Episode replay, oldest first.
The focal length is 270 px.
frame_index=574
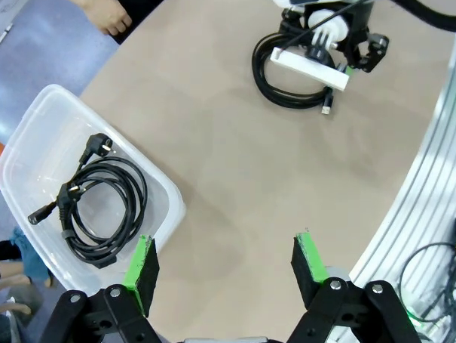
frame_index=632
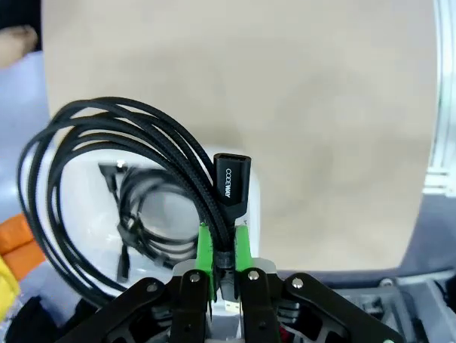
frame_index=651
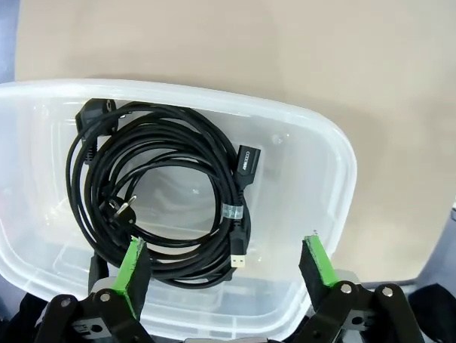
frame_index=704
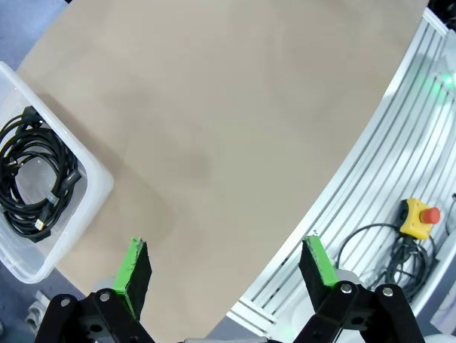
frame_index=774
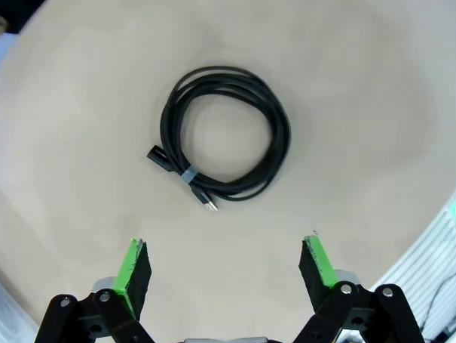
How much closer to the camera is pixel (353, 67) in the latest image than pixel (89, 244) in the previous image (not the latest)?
0.108 m
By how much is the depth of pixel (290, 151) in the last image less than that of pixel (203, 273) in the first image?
0.103 m
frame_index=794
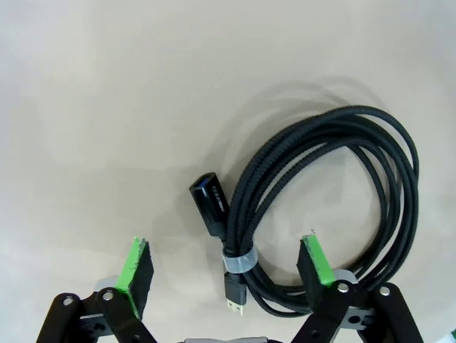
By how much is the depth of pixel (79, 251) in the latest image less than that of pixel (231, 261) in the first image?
0.255 m
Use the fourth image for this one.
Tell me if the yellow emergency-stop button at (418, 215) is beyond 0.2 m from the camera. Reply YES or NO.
YES
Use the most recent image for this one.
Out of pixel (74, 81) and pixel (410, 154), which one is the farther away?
pixel (410, 154)
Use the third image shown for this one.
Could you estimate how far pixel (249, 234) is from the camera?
approx. 0.246 m
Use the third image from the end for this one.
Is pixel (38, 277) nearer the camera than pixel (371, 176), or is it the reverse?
pixel (38, 277)
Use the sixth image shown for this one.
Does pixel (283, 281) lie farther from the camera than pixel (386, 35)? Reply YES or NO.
YES
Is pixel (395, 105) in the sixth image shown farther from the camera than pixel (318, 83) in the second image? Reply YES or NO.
NO
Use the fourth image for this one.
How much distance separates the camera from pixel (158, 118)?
approx. 0.409 m
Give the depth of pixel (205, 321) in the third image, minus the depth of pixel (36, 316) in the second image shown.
-1.618 m
